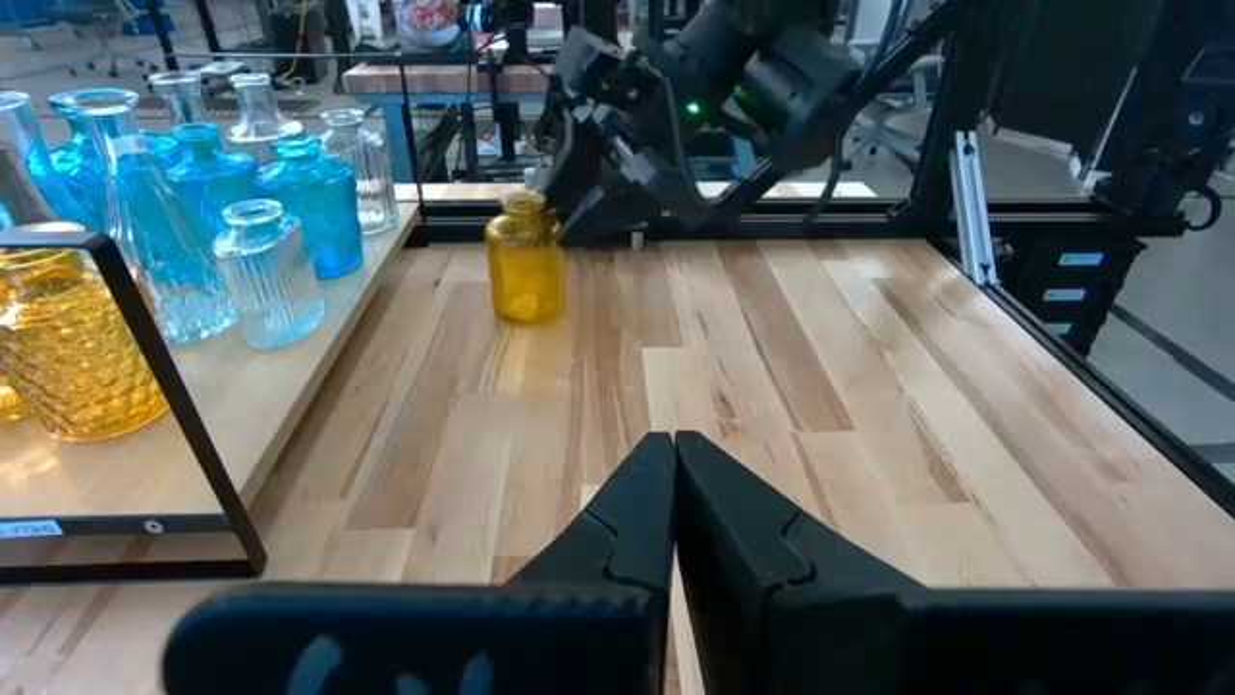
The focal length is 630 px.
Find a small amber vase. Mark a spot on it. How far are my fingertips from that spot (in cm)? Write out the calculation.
Where the fingertips would meet: at (679, 462), depth: about 11.0 cm
Small amber vase: at (521, 232), depth: about 48.8 cm
Ahead = object depth - fingertip depth = 48.8 - 11.0 = 37.8 cm
Right of the fingertips: about -8.8 cm
Down from the fingertips: about -11.3 cm
Straight-line distance = sqrt(ahead^2 + right^2 + down^2) = sqrt(37.8^2 + (-8.8)^2 + (-11.3)^2) = 40.4 cm
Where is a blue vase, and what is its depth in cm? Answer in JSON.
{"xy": [305, 180], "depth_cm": 44.1}
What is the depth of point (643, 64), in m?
0.41
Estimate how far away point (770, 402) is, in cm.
42.8
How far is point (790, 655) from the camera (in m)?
0.06
